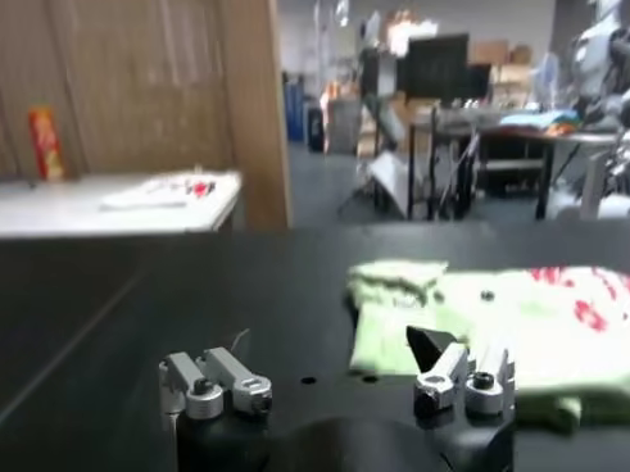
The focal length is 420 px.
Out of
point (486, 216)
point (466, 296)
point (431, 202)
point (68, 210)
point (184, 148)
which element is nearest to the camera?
point (466, 296)

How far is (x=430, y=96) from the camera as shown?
7.435 feet

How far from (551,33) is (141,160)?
7559 mm

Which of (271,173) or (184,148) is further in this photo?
(184,148)

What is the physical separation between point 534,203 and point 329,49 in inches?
188.23

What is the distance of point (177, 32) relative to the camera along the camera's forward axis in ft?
4.429

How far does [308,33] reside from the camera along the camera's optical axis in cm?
701.0

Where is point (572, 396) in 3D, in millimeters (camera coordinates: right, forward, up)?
(180, 293, -112)

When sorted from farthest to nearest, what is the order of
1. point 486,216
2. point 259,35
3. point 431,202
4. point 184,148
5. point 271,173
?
point 486,216
point 431,202
point 184,148
point 271,173
point 259,35

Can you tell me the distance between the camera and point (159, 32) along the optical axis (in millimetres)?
1338

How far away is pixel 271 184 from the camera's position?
1.226 metres

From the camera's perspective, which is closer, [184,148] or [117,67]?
[117,67]

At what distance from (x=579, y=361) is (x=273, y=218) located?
99.9 cm

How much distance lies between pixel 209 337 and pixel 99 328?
12.3 centimetres

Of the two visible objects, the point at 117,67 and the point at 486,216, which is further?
the point at 486,216

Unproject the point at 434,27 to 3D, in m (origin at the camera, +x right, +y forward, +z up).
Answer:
(1.872, 6.600, 3.267)

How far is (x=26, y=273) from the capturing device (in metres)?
0.591

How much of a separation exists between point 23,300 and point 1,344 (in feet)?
0.327

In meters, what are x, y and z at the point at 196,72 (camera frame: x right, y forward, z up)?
(-0.395, 1.408, 0.547)

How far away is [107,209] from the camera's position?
35.41 inches

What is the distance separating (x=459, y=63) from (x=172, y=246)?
1974 mm

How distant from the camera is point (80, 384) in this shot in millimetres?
356

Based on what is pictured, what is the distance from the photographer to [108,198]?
95.8 centimetres
